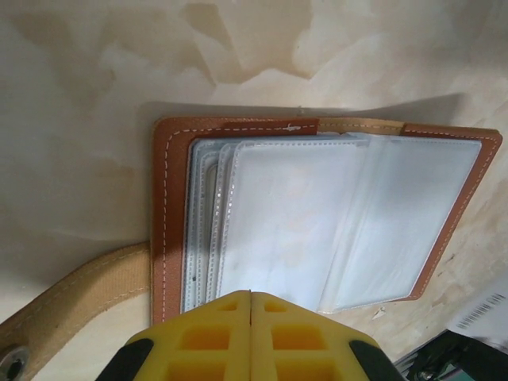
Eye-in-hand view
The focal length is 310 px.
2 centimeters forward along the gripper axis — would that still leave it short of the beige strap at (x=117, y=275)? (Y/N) N
